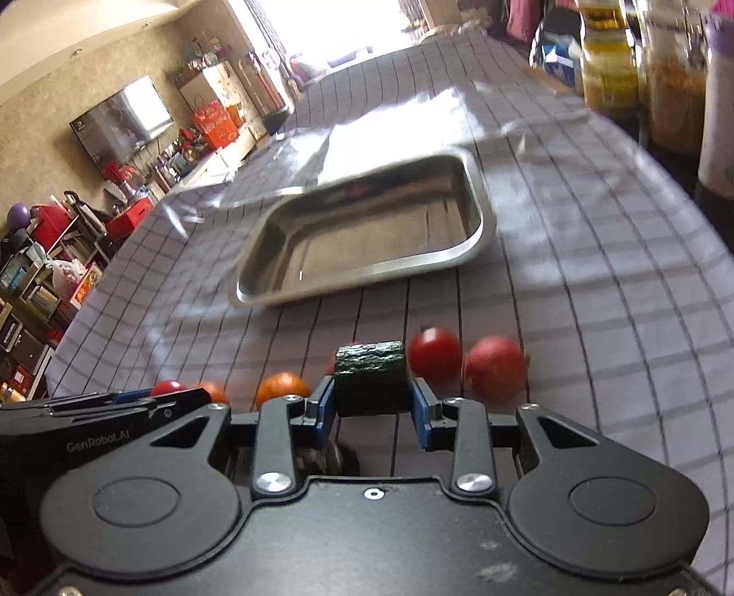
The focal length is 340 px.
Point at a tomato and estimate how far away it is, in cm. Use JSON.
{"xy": [434, 350], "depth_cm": 19.8}
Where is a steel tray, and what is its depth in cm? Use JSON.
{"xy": [416, 216], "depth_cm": 33.5}
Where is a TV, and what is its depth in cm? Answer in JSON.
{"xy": [120, 125], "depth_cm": 236.6}
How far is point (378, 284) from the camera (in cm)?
29.0
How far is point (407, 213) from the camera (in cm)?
34.4
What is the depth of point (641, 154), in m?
0.27
